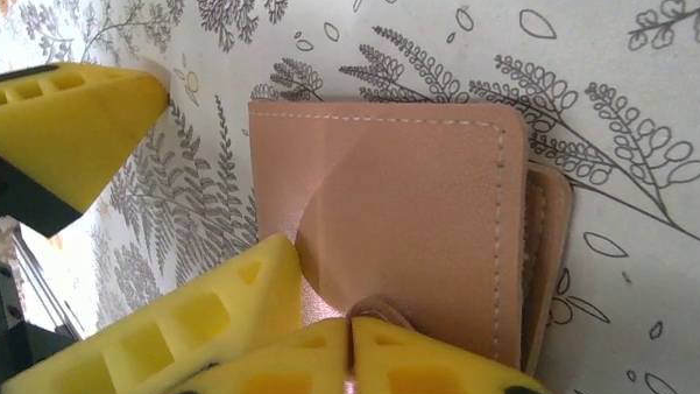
The forward offset of the wallet from the gripper's fingertips along the tool axis is 6 mm.
In my own camera frame, to point at the wallet I have to go up.
Relative to the gripper, the wallet is on the right.
